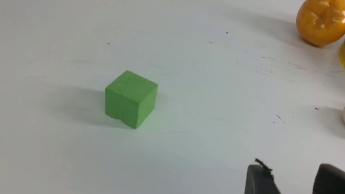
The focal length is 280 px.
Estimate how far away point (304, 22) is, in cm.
45.0
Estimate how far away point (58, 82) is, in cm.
29.4
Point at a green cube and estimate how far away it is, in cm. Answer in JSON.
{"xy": [131, 99], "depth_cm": 24.5}
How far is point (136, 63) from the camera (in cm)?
34.2
